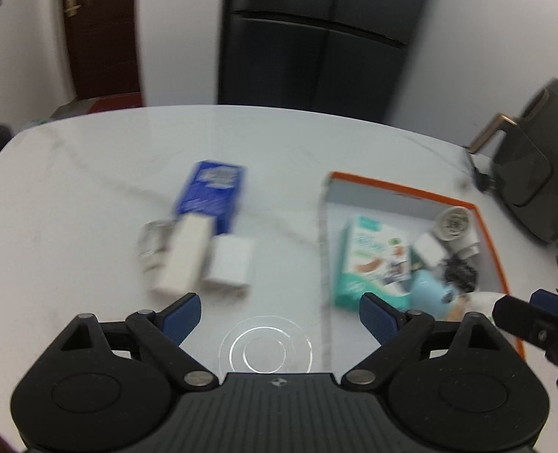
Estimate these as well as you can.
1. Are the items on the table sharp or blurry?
Blurry
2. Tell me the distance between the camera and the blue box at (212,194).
28.9 cm
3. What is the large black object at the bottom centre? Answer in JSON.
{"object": "robot gripper"}
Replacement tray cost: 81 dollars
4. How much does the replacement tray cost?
The replacement tray costs 81 dollars.
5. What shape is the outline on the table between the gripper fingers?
A circle
